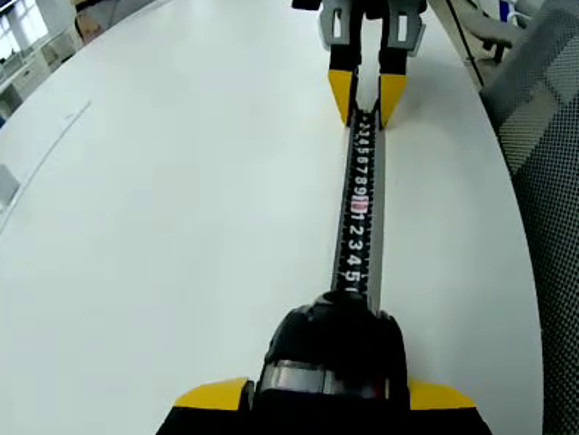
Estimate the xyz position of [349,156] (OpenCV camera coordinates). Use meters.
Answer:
(0.045, -0.047, 0.235)

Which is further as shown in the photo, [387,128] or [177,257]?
[387,128]

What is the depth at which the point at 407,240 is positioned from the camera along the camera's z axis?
191mm

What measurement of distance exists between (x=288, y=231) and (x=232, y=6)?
2.285ft

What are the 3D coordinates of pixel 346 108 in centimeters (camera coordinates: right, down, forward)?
(4.6, -9.4, 25.1)

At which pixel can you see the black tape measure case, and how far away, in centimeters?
(329, 396), 6.9 centimeters

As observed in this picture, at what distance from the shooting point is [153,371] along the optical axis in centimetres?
16.5

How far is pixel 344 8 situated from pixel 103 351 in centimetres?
32.2

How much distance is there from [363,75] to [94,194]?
313 mm

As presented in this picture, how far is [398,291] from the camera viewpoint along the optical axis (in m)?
0.17

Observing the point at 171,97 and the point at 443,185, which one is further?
the point at 171,97

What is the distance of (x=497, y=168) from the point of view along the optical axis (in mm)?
214

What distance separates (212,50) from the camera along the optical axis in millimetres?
444

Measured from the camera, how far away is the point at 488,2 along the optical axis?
183.5 centimetres

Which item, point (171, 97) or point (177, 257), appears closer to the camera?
point (177, 257)

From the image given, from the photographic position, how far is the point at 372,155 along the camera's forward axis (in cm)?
23.1

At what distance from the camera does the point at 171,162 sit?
10.96 inches

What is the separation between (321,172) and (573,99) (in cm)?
22.8
